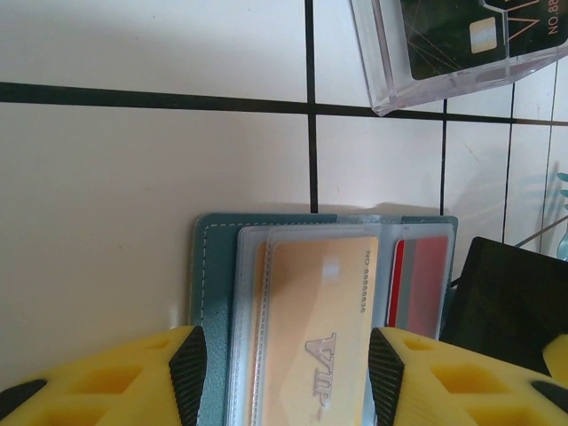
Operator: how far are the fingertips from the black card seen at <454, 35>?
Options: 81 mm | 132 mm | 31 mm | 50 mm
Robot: 132 mm
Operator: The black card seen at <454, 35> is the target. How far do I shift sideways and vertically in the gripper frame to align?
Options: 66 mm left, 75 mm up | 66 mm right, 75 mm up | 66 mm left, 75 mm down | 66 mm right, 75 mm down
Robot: 66 mm right, 75 mm up
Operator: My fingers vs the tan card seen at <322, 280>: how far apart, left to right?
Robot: 12 mm right
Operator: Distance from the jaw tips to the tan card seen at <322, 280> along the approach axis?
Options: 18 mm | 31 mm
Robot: 31 mm
